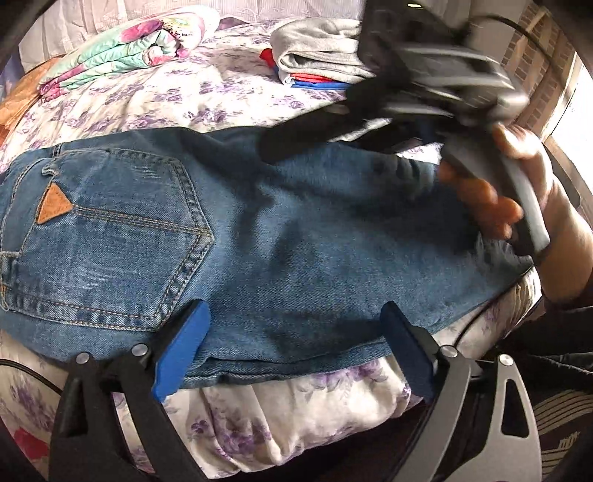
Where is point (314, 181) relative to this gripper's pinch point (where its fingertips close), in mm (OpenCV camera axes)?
(13, -74, 8)

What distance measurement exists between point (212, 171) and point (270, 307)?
0.289 ft

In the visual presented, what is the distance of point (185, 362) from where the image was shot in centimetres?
7.4

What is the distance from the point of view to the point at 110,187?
0.292ft

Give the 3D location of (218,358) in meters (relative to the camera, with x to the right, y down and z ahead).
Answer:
(-0.035, 0.053, 0.091)

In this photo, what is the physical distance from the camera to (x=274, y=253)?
11.7 cm

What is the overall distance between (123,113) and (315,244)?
0.271 m

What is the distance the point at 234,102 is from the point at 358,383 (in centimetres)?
31.0

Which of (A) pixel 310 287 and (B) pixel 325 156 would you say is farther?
(B) pixel 325 156

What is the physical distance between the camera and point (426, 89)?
63 millimetres

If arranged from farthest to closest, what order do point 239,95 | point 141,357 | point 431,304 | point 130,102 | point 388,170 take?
point 239,95 → point 130,102 → point 388,170 → point 431,304 → point 141,357

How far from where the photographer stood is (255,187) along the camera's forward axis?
132 mm

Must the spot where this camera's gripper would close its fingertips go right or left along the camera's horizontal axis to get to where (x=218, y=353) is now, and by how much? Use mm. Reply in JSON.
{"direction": "left", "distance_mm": 34}

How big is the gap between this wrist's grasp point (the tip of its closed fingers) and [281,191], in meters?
0.066

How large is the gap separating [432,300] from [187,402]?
0.507 feet

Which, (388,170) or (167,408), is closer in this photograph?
(167,408)

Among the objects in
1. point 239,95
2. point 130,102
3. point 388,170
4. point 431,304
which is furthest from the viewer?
point 239,95

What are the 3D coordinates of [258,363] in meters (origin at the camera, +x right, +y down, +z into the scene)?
(-0.017, 0.055, 0.094)

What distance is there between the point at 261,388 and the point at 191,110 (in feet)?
0.907

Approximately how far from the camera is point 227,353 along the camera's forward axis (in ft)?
0.299

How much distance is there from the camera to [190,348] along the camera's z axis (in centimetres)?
7.9

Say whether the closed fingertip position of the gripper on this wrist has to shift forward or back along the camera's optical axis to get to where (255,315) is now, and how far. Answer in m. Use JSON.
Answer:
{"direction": "back", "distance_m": 0.028}

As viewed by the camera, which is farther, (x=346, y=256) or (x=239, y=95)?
(x=239, y=95)

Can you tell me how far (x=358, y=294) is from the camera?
0.114 meters

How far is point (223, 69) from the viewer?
30.2cm

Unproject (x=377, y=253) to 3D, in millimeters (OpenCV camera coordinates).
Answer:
(48, 6, 127)

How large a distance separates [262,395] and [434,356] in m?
0.083
